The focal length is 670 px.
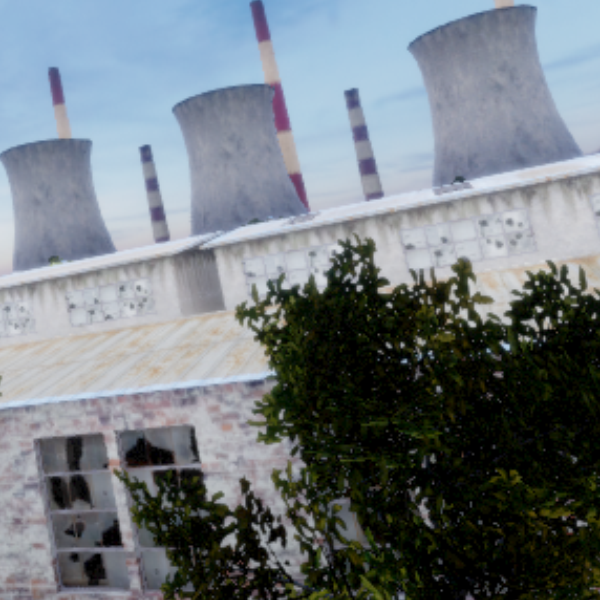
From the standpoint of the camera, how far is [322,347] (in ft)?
21.8

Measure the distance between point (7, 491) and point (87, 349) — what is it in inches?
180

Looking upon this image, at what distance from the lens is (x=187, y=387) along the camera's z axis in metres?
12.8

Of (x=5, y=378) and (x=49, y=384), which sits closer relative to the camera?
(x=49, y=384)

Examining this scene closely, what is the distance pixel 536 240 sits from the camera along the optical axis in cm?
3304

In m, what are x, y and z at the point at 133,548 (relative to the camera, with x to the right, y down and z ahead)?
(-3.44, 4.86, 13.71)

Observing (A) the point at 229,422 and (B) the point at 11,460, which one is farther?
(B) the point at 11,460

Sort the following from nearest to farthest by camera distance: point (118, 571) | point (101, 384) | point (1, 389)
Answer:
point (101, 384) < point (1, 389) < point (118, 571)

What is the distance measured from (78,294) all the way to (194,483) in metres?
51.7

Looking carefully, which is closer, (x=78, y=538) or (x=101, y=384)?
(x=101, y=384)

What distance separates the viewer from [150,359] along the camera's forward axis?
1537cm

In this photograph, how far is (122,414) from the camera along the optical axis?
44.1ft

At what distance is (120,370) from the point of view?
49.0ft

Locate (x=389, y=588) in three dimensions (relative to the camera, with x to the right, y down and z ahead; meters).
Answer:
(0.53, 2.00, 5.36)

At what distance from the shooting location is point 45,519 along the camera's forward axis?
46.1 feet

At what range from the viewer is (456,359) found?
6246 mm

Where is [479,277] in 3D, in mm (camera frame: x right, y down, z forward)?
(3948, -632, 17146)

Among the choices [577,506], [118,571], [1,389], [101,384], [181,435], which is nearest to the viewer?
[577,506]

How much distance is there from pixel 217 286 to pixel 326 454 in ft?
124

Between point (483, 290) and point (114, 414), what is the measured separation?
27.4ft

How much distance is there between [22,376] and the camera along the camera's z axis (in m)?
16.1

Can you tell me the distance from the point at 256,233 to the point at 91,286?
1037 cm

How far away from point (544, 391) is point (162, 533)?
385cm
